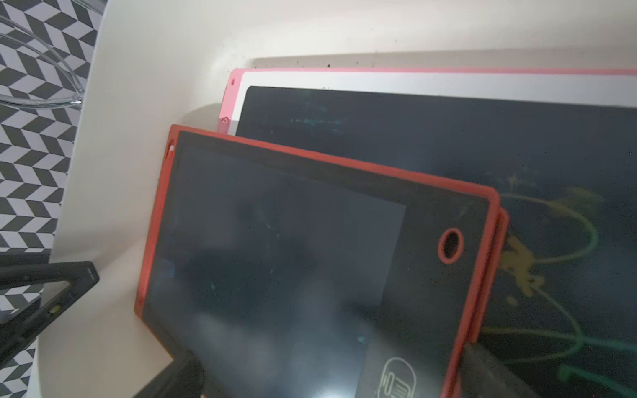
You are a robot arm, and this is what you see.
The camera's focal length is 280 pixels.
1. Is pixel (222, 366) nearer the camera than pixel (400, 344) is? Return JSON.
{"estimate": false}
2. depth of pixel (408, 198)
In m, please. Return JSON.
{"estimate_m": 0.107}
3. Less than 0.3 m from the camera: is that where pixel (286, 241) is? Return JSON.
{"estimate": true}
